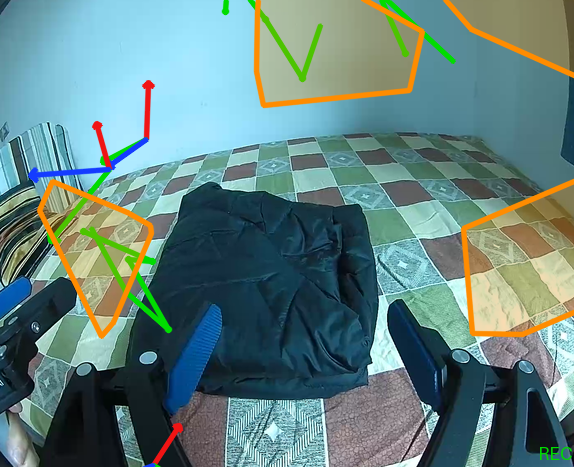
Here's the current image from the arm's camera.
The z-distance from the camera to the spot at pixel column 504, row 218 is 39.0 centimetres.
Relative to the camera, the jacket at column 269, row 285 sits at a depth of 24.2 centimetres.
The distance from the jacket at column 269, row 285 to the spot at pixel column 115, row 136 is 93.8 centimetres.
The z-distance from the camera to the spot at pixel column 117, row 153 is 81.3 centimetres.
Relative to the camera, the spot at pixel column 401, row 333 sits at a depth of 9.0 centimetres.
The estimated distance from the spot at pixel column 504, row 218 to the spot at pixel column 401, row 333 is 51.3 centimetres.
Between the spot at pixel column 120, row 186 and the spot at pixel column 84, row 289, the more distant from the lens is the spot at pixel column 120, row 186.
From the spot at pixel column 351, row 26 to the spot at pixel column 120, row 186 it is 95.3 centimetres.
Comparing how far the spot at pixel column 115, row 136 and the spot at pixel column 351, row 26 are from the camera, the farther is the spot at pixel column 115, row 136.
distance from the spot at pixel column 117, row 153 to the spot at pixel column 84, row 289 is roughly 66.0 centimetres
